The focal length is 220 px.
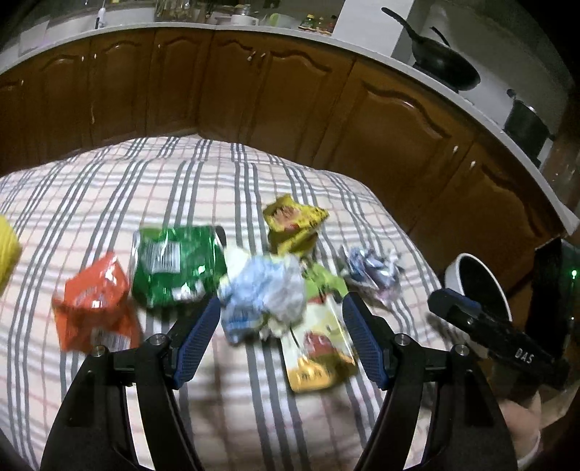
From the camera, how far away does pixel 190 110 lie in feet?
3.763

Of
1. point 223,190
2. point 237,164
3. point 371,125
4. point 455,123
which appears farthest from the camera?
point 371,125

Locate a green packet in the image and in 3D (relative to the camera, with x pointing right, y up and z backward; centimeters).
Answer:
(173, 264), at (-7.8, -1.9, -15.2)

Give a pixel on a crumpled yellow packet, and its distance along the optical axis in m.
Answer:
[293, 226], 0.196 m

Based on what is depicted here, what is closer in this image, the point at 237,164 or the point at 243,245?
the point at 243,245

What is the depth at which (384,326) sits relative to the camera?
8.2cm

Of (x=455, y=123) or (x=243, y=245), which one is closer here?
(x=243, y=245)

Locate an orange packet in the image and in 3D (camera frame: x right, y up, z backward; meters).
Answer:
[96, 308], at (-0.107, -0.040, -0.094)

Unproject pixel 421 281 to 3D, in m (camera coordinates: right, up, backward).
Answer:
(0.190, -0.056, -0.252)

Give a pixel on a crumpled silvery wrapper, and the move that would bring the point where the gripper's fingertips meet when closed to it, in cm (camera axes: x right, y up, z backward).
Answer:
[373,275], offset (9.2, -0.1, -7.2)

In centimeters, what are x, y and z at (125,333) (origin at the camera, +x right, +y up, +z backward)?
(-10.3, -6.3, -11.4)

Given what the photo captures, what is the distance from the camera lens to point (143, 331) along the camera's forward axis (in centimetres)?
13.6

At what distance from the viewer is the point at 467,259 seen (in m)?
0.308

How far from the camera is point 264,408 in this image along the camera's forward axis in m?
0.127

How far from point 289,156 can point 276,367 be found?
886 millimetres

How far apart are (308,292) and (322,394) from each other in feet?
0.284

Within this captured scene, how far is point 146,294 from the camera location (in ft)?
0.424

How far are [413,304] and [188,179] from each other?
1.041ft

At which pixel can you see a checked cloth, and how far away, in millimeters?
(108, 188), 215 millimeters

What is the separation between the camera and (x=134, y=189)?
225 millimetres

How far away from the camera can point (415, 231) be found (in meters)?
0.666

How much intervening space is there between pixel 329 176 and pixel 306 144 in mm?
535

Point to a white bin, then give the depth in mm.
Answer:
(454, 275), 263 mm
